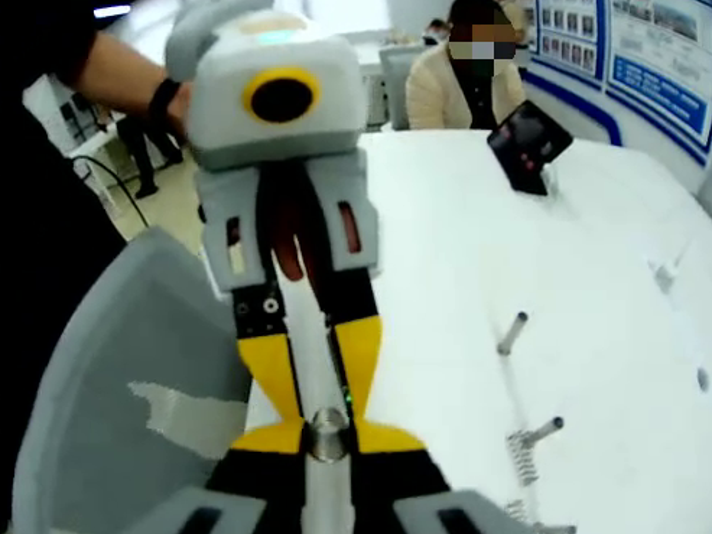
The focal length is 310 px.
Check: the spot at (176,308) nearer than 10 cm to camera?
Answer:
No.
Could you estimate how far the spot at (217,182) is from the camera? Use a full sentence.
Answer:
The spot at (217,182) is at a depth of 12.5 cm.
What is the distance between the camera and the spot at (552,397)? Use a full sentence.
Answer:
The estimated depth of the spot at (552,397) from the camera is 22.6 cm.
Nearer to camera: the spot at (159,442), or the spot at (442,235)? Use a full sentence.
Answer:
Between the spot at (442,235) and the spot at (159,442), the nearer to the camera turns out to be the spot at (159,442).
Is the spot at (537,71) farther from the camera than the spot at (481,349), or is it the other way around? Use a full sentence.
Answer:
Measured from the camera, the farther of the spot at (537,71) and the spot at (481,349) is the spot at (537,71).
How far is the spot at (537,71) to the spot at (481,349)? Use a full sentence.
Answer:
The actual distance between the spot at (537,71) and the spot at (481,349) is close to 372.4 cm.
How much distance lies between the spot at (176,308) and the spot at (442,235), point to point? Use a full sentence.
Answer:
The segment joining the spot at (176,308) and the spot at (442,235) has a length of 32.8 cm.
